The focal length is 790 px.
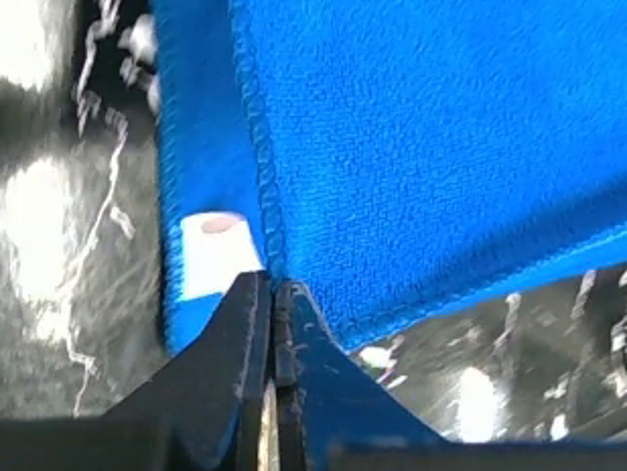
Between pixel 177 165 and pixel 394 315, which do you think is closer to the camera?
pixel 394 315

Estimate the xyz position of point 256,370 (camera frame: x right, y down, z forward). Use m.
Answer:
(-0.007, 0.016, 0.097)

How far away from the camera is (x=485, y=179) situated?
7.45 inches

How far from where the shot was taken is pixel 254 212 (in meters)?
0.227

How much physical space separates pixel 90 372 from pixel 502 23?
0.144 meters

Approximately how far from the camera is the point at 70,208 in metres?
0.201

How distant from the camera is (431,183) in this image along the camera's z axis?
0.180 metres

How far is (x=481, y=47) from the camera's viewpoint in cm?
19.3

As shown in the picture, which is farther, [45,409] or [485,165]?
[45,409]

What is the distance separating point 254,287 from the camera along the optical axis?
0.439 feet

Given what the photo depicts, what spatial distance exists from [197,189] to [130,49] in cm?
4.2

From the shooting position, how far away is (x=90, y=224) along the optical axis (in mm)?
205

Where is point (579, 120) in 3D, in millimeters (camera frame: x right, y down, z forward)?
(70, -30, 209)

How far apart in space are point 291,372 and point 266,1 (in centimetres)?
9.4

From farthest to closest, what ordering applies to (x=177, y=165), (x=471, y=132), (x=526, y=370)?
(x=526, y=370)
(x=177, y=165)
(x=471, y=132)

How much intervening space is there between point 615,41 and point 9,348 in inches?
7.19

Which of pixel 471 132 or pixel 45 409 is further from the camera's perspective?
pixel 45 409

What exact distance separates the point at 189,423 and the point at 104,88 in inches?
5.29

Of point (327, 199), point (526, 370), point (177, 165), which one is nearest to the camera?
point (327, 199)

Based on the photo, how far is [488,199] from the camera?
0.188 metres

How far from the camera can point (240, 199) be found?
22.4cm

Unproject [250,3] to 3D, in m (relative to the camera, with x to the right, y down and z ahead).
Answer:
(-0.013, -0.048, 0.161)

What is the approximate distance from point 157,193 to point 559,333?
7.67 inches
